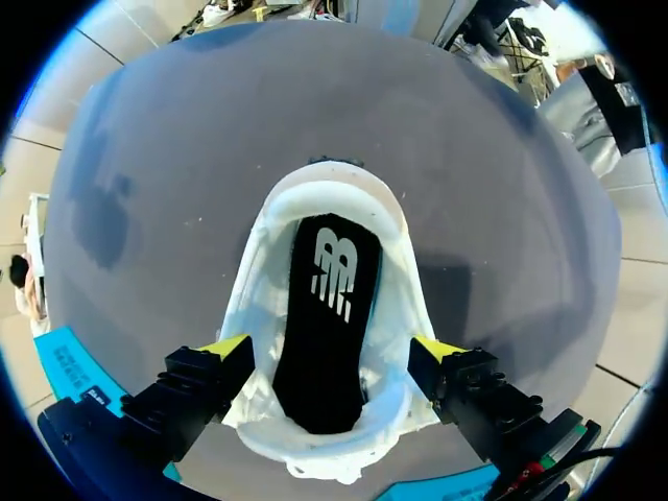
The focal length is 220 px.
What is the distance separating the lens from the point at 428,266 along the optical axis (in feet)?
0.61

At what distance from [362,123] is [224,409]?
229 millimetres

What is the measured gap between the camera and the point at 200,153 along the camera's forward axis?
7.20 inches

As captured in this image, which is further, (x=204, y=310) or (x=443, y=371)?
(x=204, y=310)

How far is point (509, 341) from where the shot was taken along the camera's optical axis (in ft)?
0.61

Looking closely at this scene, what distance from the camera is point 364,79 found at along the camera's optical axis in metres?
0.18

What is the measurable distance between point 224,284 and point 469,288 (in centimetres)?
23.4

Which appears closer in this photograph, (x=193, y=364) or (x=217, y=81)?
(x=193, y=364)

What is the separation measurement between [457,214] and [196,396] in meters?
0.23

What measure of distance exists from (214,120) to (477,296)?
0.33 m

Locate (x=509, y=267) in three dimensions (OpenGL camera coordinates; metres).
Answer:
(0.194, -0.013, -0.184)

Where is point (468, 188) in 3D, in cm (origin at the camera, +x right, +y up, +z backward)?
(13.4, 6.6, -18.1)

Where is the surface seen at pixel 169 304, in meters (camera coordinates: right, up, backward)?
(-0.178, -0.053, -0.190)

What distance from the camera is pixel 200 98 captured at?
0.589 ft

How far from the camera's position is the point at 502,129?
0.18 m

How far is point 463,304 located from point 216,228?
249 millimetres

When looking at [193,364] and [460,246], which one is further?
[460,246]

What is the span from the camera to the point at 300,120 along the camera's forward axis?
0.593 ft

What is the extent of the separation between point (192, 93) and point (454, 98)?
0.32 metres

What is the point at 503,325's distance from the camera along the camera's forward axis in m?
0.19

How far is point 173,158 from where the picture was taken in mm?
183
